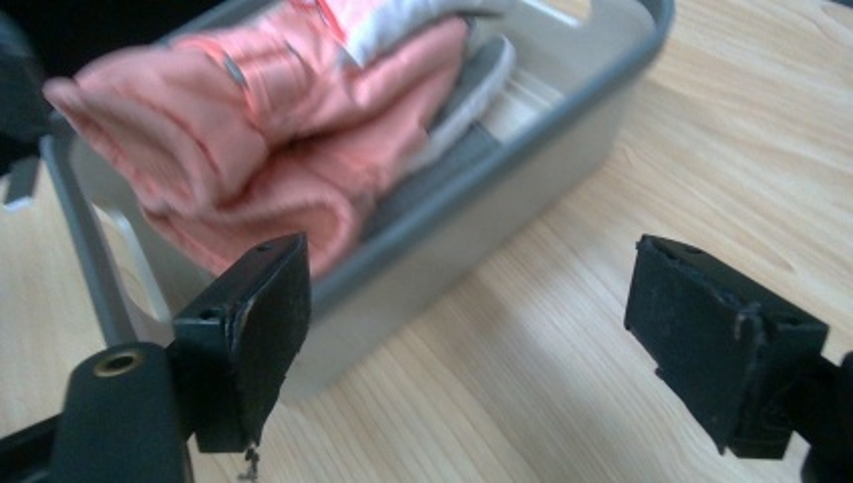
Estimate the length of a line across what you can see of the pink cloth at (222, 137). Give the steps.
Actual span ≈ 13.3 cm
Edge pixels: (82, 135), (424, 142)
Span in pixels = √((424 − 82)² + (142 − 135)²) = 342 px
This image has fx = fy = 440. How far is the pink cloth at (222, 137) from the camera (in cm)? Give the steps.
Distance = focal length × actual span / span in pixels = 440 × 13.3 / 342 = 17.1 cm
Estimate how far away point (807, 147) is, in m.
0.240
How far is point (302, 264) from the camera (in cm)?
9.1
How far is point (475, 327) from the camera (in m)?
0.221
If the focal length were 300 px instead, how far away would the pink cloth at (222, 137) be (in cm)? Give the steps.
Distance = focal length × actual span / span in pixels = 300 × 13.3 / 342 = 11.7 cm
